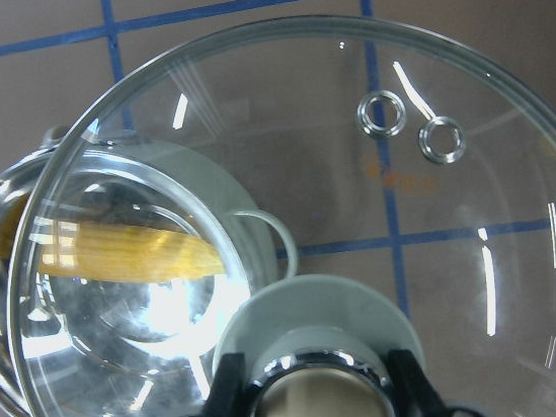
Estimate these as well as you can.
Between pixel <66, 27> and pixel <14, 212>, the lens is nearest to pixel <14, 212>.
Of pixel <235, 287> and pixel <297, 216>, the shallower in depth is pixel <235, 287>.
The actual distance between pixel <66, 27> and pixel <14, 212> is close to 8 inches.
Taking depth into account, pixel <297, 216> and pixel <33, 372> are 11 inches apart.
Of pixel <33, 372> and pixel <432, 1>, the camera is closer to pixel <33, 372>.
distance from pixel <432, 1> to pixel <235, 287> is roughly 12 inches
